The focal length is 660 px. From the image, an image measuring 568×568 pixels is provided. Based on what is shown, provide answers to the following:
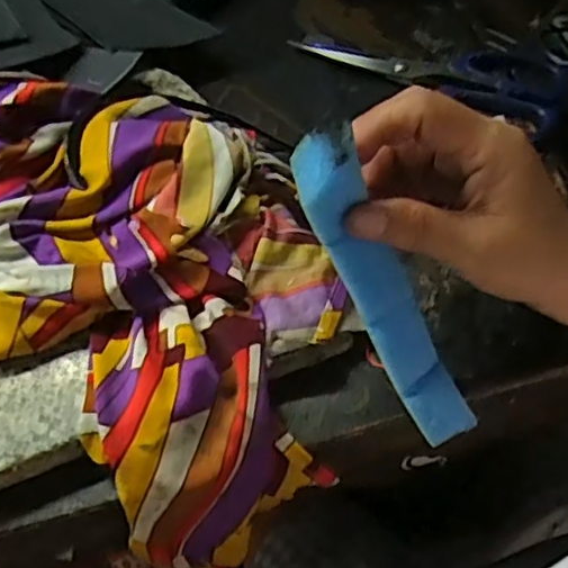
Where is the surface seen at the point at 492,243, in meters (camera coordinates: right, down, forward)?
(0.086, -0.015, 0.260)

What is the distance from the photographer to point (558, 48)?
1.095 meters

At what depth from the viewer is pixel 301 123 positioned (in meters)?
0.468

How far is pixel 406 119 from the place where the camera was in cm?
25.1

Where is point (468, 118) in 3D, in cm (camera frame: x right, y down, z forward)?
(7.3, -6.2, 25.2)

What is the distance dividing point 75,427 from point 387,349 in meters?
0.145

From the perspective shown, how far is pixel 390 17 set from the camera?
502 millimetres

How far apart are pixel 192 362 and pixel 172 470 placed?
0.050 meters

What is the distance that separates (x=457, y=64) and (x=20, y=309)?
0.320 meters

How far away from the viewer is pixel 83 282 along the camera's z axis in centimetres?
32.3

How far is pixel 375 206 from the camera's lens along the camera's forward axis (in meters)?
0.262

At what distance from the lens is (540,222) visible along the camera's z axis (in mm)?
259

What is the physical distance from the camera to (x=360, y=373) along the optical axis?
0.331m

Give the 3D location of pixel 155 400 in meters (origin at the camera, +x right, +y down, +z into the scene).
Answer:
(-0.055, 0.054, 0.303)

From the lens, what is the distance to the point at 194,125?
1.215ft

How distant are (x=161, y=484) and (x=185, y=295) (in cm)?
8.9

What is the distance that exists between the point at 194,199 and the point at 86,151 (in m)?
0.067
